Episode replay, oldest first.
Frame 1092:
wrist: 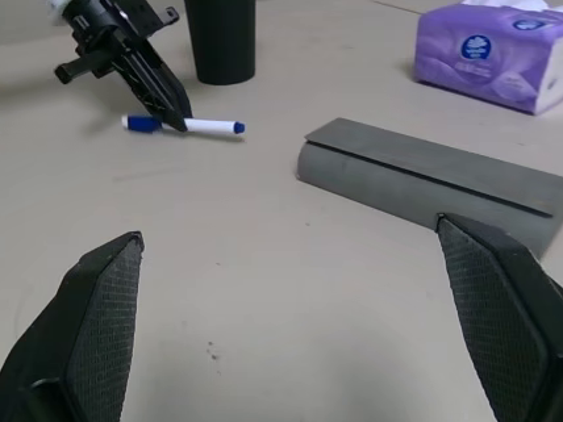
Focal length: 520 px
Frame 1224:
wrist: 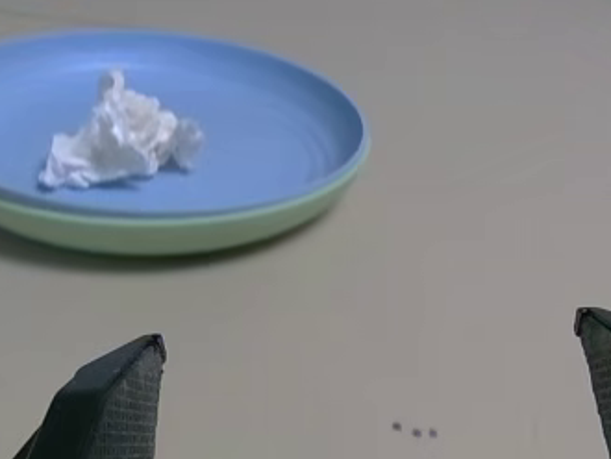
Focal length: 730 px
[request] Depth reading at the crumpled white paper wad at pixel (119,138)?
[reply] Roughly 0.310 metres.
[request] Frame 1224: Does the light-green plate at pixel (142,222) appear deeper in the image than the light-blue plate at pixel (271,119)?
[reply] No.
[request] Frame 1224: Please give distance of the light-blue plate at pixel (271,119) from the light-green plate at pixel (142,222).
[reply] About 0.145 metres.
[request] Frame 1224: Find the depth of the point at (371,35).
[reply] Around 0.629 metres.
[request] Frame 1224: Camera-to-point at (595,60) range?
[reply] The depth is 0.634 metres.
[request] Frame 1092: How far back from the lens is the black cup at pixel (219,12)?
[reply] About 0.469 metres from the camera.
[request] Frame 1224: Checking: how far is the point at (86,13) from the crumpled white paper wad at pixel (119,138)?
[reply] About 0.320 metres.
